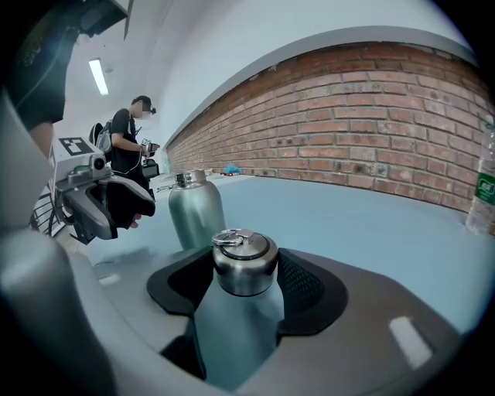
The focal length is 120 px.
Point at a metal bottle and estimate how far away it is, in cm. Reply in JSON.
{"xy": [195, 201], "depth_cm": 12.5}
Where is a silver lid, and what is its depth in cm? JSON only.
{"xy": [191, 176], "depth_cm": 12.6}
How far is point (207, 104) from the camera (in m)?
0.88
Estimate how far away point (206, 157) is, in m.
1.21
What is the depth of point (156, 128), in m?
2.50
